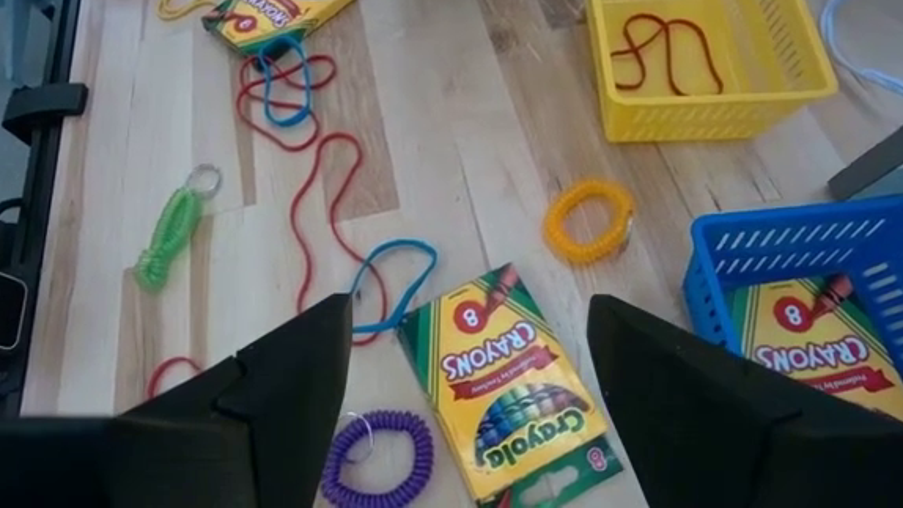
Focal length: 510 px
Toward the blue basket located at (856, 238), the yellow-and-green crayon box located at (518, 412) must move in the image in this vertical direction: up.
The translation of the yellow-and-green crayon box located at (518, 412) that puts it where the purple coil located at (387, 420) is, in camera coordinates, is 6.4 cm to the left, 0.7 cm down and 0.8 cm forward.
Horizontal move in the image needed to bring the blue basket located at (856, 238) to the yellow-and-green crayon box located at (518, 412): left.
